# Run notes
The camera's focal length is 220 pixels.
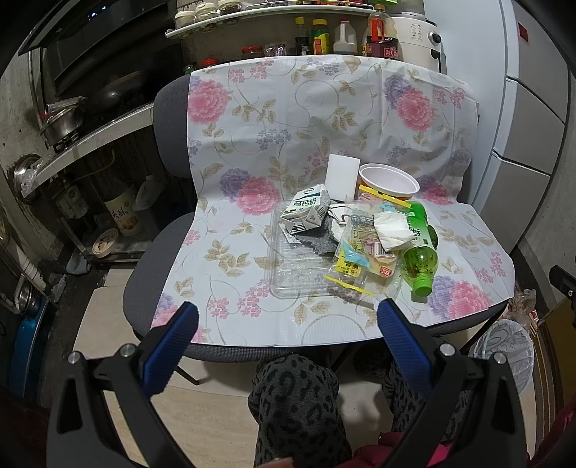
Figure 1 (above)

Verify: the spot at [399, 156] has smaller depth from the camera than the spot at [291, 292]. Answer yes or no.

No

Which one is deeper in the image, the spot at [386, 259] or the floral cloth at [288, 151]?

floral cloth at [288, 151]

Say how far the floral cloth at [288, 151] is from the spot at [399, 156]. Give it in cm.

28.0

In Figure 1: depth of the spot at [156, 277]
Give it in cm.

38.5

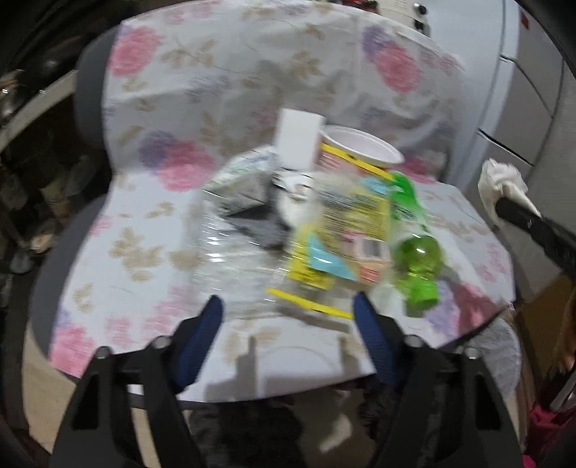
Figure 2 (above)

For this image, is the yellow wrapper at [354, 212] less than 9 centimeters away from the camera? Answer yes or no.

No

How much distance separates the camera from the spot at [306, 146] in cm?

33.0

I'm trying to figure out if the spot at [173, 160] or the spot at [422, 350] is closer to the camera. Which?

spot at [422, 350]

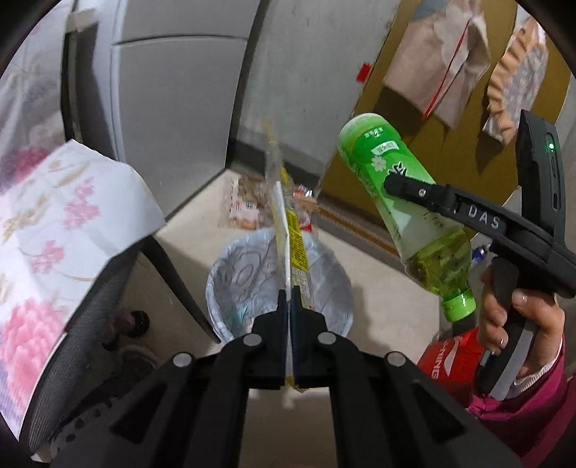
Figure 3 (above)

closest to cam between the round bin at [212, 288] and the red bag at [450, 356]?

round bin

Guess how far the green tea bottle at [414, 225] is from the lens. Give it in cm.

14.9

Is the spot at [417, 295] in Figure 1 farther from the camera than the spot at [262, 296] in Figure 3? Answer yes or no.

No

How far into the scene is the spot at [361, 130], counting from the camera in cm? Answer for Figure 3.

18.5

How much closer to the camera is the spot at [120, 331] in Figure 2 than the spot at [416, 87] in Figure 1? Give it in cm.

20.3

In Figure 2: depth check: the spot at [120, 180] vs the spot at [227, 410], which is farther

spot at [120, 180]

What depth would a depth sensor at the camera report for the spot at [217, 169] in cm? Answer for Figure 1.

48.9

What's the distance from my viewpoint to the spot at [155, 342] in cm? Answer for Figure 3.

46.0

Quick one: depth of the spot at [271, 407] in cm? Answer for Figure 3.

45.8

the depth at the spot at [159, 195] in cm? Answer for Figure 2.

32.8

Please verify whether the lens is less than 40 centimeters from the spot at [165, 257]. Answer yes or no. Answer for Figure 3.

Yes

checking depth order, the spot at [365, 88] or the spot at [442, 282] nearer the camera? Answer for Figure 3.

spot at [442, 282]

